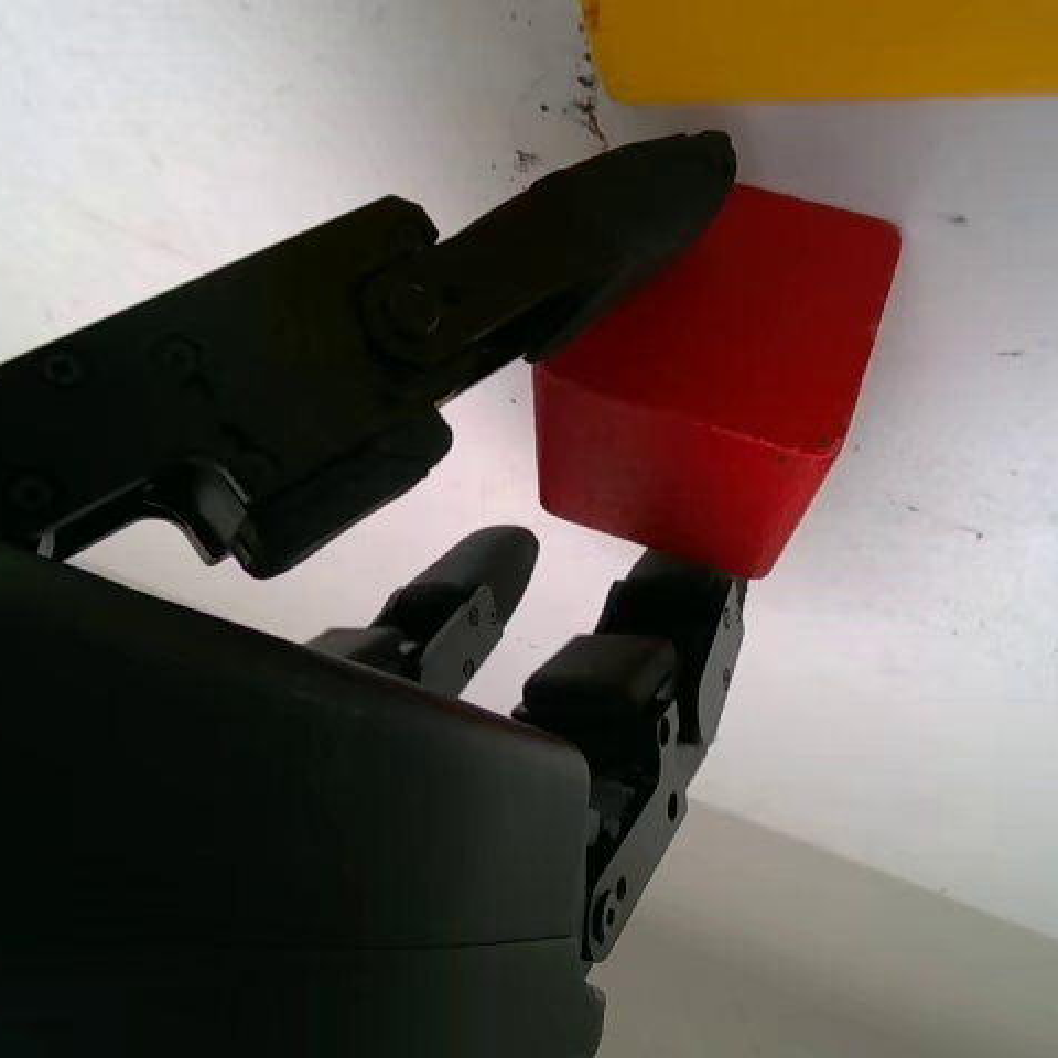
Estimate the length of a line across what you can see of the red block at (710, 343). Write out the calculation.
Physical size ≈ 6.1 cm
Opposite edges: (644, 543), (761, 189)
Size in pixels = √((761 - 644)² + (543 - 189)²) = 373 px
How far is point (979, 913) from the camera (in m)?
0.663
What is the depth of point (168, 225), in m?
0.224
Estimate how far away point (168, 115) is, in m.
0.185
